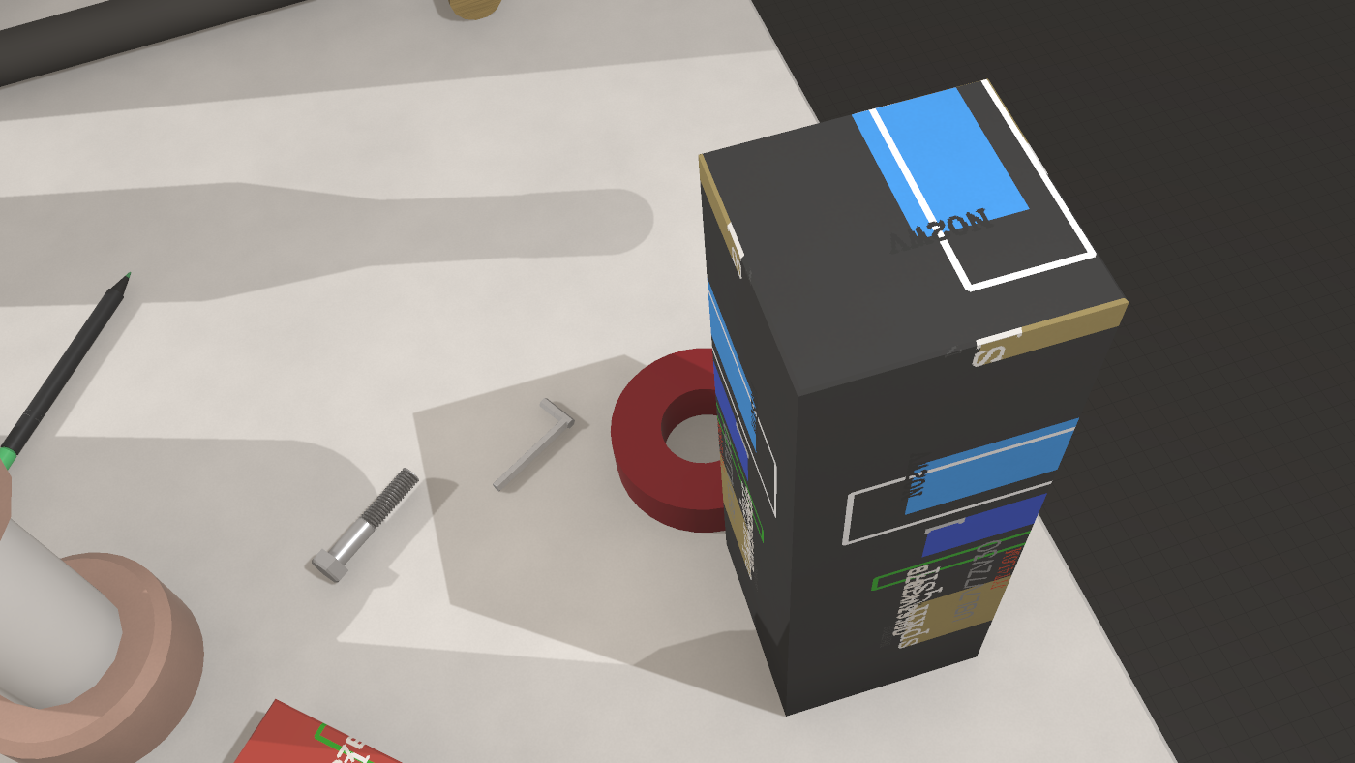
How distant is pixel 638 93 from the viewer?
0.564 m

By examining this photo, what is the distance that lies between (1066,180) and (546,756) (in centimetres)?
114.6

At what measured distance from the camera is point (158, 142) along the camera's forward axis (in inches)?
22.32

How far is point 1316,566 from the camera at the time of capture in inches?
43.27

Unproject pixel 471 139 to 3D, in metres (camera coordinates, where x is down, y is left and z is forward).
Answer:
(-0.113, 0.096, 0.554)

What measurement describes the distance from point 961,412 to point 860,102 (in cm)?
126.5

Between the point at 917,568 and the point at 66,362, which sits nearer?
the point at 917,568

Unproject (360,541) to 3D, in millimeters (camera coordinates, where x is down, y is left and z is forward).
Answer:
(59, 117, 437)

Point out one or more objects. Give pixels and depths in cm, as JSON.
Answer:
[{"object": "pen", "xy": [62, 373], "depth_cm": 48.9}]

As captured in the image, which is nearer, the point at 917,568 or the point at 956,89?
the point at 956,89

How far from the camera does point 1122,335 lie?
4.100 ft

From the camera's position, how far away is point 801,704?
1.288 feet

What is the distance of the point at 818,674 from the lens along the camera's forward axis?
37.1 centimetres

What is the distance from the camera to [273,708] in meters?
0.384

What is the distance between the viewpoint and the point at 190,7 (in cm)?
58.9

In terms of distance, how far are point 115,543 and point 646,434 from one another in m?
0.207

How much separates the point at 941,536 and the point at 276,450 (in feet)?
0.918

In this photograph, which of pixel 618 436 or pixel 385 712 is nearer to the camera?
pixel 385 712
